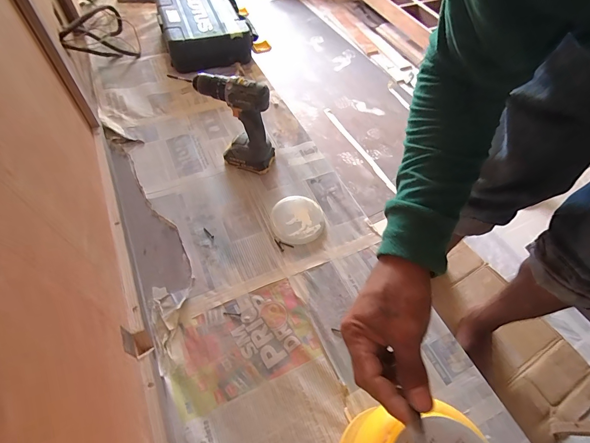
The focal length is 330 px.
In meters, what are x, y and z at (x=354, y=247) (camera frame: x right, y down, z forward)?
(0.128, 0.056, 0.700)

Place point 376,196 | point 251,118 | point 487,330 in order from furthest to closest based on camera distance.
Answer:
point 376,196 > point 487,330 > point 251,118

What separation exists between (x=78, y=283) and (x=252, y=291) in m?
0.295

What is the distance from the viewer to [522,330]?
875 mm

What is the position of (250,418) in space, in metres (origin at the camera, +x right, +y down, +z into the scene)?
(-0.070, 0.311, 0.518)

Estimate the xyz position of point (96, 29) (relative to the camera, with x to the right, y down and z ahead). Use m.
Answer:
(-0.637, -0.620, 1.055)

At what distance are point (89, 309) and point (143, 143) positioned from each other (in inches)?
20.82

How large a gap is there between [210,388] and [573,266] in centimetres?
61.6

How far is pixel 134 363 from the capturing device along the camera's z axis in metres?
0.507

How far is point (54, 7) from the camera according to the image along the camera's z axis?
897 millimetres

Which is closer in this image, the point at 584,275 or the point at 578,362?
the point at 584,275

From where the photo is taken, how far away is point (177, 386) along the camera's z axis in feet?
1.760

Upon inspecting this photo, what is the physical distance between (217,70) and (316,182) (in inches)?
20.89

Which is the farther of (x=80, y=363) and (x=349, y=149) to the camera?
(x=349, y=149)

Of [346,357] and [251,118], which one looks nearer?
[346,357]

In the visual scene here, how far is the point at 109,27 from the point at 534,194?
4.181ft

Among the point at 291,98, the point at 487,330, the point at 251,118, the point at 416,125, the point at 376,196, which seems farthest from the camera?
the point at 291,98

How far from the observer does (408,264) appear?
31.0 centimetres

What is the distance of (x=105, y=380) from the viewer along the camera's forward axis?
1.310 ft

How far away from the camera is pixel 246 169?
31.26 inches

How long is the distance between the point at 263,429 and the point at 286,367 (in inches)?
3.77

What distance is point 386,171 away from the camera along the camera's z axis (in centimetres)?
180.7

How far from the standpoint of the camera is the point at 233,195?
2.501 ft
